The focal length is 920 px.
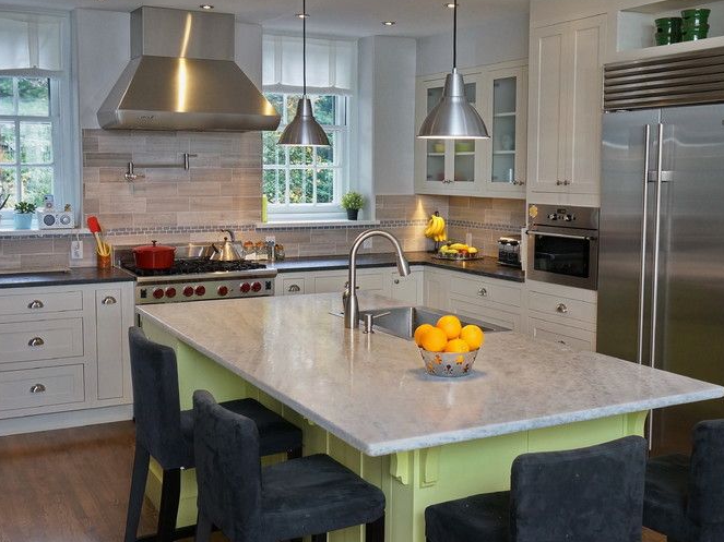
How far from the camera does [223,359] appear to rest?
3174 mm

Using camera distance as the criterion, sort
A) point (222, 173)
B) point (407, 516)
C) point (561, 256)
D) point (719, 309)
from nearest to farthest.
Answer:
point (407, 516) < point (719, 309) < point (561, 256) < point (222, 173)

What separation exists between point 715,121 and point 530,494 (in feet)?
9.03

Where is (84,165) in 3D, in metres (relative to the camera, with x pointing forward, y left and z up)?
(6.08, 1.84, 0.70)

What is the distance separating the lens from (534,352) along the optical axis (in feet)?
11.0

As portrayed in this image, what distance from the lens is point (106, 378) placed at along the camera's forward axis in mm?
5677

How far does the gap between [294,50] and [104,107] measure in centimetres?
168

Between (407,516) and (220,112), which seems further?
(220,112)

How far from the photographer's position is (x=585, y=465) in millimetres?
2249

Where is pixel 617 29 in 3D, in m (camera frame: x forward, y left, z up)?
(4.91, -1.37, 1.29)

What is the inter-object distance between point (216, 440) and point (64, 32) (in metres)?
4.40

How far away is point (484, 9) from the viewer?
5838mm

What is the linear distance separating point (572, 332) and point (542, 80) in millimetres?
1515

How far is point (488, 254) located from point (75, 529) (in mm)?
3877

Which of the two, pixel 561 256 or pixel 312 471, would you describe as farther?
pixel 561 256

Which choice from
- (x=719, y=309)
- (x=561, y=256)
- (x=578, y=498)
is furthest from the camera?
(x=561, y=256)

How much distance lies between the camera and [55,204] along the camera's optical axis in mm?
6212

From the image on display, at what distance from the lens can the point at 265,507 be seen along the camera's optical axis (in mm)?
2536

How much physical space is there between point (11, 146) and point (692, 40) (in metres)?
4.28

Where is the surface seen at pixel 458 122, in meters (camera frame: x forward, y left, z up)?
(3.24, -0.34, 0.52)

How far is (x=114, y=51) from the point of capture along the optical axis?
19.8ft

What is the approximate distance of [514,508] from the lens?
221cm
